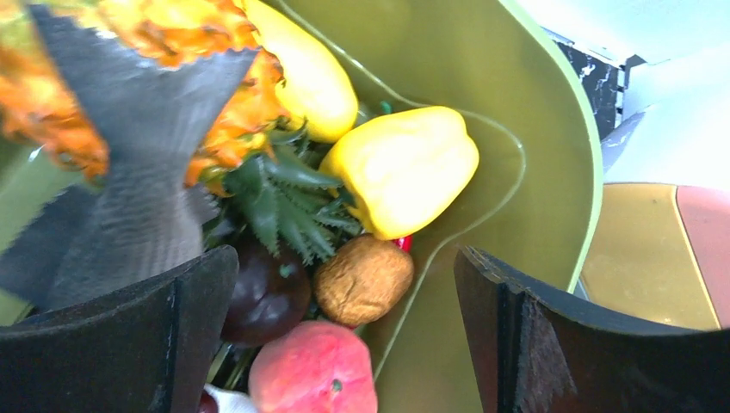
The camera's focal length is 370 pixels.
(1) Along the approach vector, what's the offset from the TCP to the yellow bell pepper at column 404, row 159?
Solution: 7.2 cm
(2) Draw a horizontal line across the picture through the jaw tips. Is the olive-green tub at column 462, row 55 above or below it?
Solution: Above
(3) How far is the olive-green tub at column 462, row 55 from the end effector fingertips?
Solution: 13.6 cm
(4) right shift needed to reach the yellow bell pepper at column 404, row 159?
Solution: Yes
